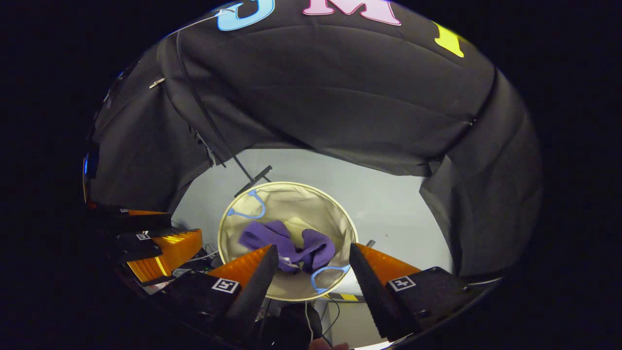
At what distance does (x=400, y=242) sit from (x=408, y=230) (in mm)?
93

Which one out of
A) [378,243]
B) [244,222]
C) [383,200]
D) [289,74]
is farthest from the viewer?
[383,200]

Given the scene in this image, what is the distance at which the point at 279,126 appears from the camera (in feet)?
2.909

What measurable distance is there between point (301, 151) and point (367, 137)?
1.498ft

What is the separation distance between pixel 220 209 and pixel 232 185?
21.8cm

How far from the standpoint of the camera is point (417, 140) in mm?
753

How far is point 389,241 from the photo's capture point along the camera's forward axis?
27.45 inches

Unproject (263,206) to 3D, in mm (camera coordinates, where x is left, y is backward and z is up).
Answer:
(146, -448, -96)

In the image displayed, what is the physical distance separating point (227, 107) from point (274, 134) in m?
0.387

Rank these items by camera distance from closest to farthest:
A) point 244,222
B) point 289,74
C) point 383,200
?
point 244,222 → point 289,74 → point 383,200

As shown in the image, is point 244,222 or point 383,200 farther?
point 383,200

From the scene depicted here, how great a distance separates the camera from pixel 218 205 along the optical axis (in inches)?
38.07

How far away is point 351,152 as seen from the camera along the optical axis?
96.1 centimetres

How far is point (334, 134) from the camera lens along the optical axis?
0.881m

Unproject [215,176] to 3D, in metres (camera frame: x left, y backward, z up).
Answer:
(0.777, -1.091, 0.024)

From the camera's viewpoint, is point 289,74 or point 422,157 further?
point 422,157

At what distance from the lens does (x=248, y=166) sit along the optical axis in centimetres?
105.6

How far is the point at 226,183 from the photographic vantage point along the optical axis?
1047mm

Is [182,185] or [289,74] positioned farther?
[182,185]

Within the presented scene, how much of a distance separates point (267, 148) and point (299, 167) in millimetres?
321

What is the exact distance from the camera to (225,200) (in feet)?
3.215

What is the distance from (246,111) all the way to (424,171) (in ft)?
4.070

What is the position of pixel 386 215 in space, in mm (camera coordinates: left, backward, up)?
(-410, -772, -227)
